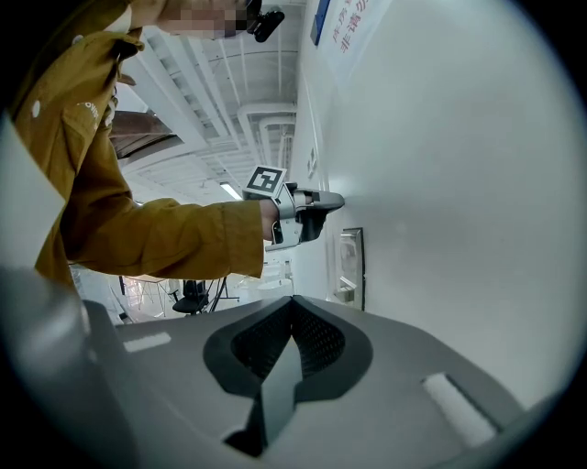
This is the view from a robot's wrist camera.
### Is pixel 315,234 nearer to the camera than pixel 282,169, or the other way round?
Pixel 282,169.

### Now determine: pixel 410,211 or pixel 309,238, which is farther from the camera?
Pixel 309,238.

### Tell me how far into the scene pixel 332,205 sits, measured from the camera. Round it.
10 inches.

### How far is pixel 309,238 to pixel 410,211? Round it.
7 inches.

